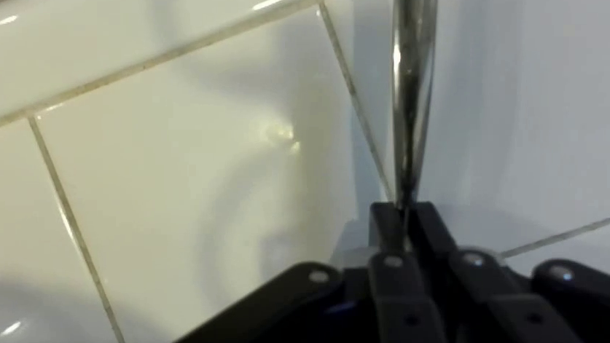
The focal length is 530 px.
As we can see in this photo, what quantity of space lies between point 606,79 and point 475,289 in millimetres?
106

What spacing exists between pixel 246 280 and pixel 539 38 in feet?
0.434

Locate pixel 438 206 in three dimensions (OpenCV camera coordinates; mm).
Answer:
(47, 12, 188)

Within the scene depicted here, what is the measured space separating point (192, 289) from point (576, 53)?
158 mm

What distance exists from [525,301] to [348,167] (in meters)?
0.094

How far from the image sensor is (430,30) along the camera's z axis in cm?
15.1

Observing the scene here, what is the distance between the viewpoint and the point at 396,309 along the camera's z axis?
10.1 cm

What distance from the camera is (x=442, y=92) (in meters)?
0.183

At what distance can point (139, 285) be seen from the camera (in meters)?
0.200

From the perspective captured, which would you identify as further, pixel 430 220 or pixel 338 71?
pixel 338 71

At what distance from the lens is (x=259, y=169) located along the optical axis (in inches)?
7.54

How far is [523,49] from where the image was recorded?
179mm

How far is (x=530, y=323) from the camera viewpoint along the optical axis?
0.315 feet

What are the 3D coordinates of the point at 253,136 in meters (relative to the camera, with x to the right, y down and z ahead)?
(-0.018, -0.012, 0.190)

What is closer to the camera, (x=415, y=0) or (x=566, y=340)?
(x=566, y=340)

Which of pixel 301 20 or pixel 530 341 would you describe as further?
pixel 301 20

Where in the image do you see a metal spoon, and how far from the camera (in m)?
[415,54], 0.151 m

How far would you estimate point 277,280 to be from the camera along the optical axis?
120 mm
